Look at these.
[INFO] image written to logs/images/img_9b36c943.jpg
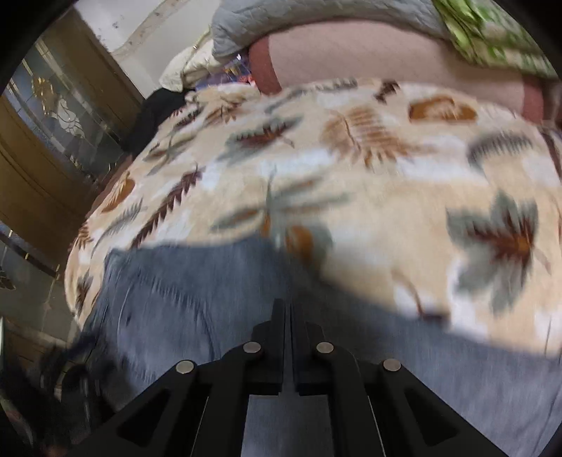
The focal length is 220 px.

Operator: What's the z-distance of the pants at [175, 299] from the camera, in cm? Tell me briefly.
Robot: Maybe 19.1 centimetres.
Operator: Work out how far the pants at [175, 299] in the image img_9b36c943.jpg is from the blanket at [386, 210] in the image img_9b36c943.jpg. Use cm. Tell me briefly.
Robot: My estimate is 22.9 centimetres.
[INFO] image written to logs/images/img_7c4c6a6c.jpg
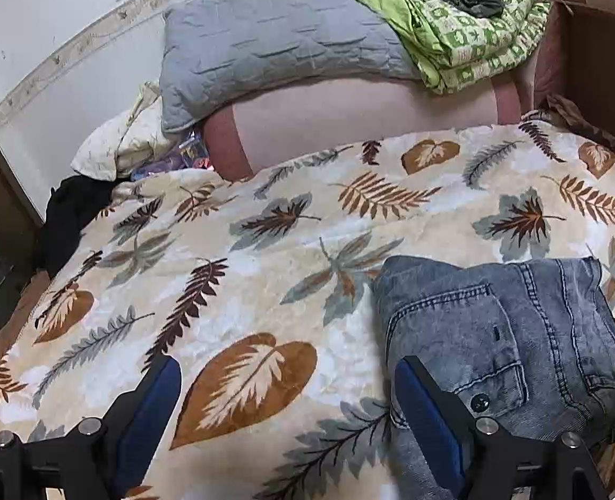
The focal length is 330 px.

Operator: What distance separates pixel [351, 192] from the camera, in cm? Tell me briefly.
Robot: I'd estimate 55.1 centimetres.
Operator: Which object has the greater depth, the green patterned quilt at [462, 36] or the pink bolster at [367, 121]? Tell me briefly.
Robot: The pink bolster is the farther one.
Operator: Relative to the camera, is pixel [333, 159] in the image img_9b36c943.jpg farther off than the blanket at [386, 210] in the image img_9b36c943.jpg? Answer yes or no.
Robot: yes
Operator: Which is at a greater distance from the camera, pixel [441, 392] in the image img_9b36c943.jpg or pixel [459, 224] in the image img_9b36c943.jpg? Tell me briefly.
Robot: Probably pixel [459, 224] in the image img_9b36c943.jpg.
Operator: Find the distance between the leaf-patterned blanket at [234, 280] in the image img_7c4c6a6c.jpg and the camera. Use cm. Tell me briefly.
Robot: 43.6 centimetres or so.
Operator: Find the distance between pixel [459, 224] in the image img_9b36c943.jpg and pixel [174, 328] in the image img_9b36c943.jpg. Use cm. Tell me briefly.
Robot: I'd say 29.7 centimetres.
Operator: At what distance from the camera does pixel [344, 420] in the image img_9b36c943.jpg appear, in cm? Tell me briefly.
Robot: Its depth is about 3.8 centimetres.
